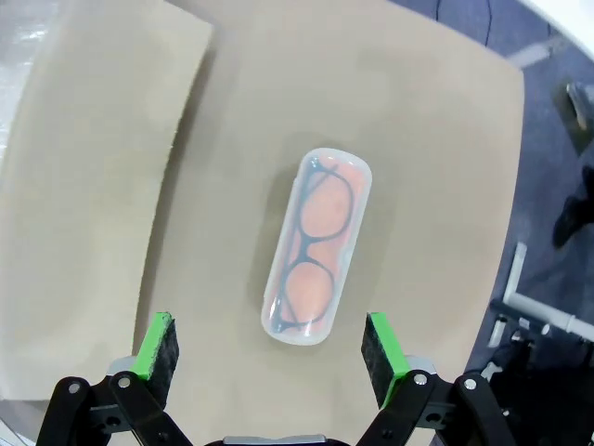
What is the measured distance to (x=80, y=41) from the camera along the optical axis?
169 millimetres

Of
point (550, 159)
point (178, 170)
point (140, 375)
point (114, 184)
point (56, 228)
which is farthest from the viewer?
point (550, 159)

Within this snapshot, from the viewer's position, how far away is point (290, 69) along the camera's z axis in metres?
0.270

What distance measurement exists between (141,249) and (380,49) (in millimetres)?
277

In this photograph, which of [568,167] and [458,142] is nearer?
[458,142]

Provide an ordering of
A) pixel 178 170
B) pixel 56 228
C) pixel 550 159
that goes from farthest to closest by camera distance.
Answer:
pixel 550 159 > pixel 178 170 > pixel 56 228

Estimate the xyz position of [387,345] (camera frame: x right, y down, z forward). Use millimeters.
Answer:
(32, 41, 109)

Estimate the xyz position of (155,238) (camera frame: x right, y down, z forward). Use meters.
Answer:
(-0.122, 0.008, 0.268)

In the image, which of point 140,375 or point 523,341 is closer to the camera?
point 140,375

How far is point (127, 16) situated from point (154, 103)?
0.074 metres

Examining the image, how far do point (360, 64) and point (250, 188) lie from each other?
0.152m

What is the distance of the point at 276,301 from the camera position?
28.4 cm

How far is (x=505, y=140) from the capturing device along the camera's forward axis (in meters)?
0.300

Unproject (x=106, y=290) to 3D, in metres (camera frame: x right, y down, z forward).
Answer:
(-0.150, 0.048, 0.229)

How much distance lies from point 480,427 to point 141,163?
25.4 cm

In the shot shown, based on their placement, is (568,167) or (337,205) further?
(568,167)

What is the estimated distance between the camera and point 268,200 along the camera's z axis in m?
0.277

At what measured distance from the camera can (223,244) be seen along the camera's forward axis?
0.905 feet

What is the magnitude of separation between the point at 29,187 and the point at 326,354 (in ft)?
0.924

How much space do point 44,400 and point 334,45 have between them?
0.493 m

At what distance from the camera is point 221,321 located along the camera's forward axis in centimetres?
28.1

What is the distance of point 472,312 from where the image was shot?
308 millimetres

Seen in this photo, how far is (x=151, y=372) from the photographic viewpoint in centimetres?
9.2
